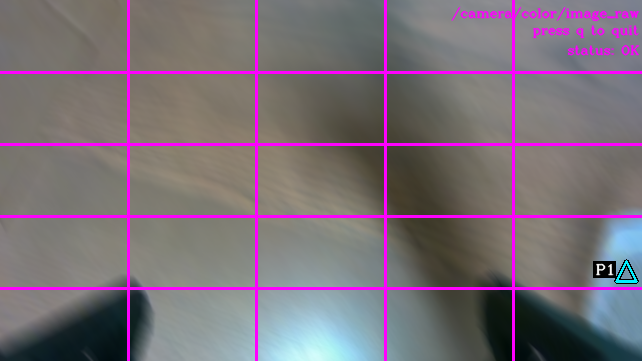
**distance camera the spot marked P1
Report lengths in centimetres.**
29.4 centimeters

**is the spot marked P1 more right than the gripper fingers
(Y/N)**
Y

